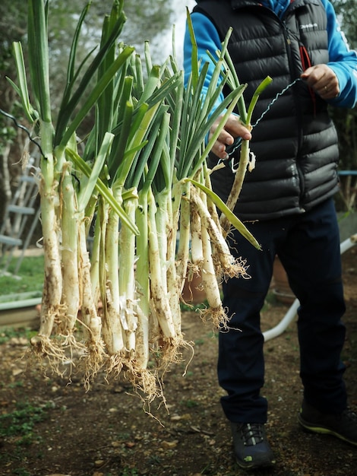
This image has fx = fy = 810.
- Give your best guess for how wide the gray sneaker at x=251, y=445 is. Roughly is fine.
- About 0.1 m.
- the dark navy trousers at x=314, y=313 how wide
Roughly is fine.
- Something like 0.4 m.
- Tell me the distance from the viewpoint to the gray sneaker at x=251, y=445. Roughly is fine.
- Around 2.5 m.
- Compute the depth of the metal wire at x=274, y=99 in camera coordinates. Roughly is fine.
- Around 2.2 m.
